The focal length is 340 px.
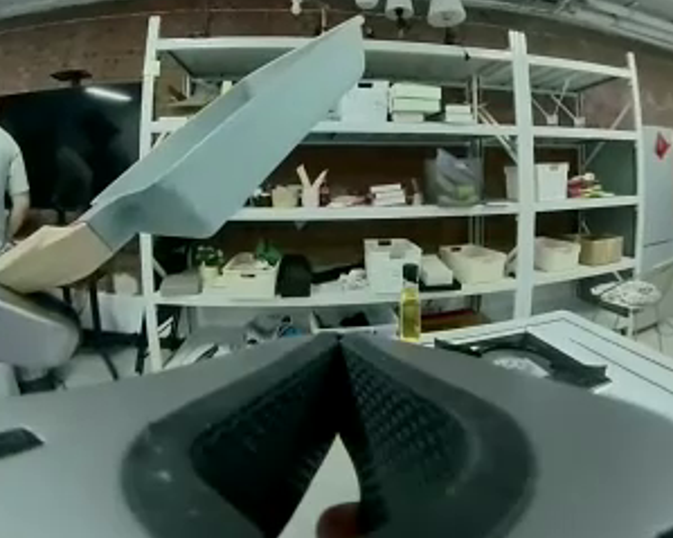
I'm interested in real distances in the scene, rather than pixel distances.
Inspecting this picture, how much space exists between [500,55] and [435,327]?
164.6cm

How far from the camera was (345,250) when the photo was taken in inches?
91.59

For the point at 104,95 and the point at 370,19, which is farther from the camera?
the point at 370,19

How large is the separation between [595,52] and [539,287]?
2.15 m

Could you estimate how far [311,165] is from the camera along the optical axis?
2.19 metres

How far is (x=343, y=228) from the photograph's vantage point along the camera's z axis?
2.29 metres

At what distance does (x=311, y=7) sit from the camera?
189.5 centimetres

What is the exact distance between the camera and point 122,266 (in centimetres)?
229.0

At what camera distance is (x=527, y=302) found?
184.9 centimetres

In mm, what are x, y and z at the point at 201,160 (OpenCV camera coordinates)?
(-58, -44, 132)

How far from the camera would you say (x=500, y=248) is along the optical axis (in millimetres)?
2389

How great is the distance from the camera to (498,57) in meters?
1.49

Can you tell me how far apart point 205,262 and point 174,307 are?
1.864 feet

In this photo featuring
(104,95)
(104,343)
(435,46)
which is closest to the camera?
(435,46)

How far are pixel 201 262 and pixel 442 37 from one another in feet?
7.48

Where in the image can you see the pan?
[228,145]

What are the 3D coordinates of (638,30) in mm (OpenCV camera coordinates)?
(2736, -1891, 1888)

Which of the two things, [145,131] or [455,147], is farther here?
[455,147]
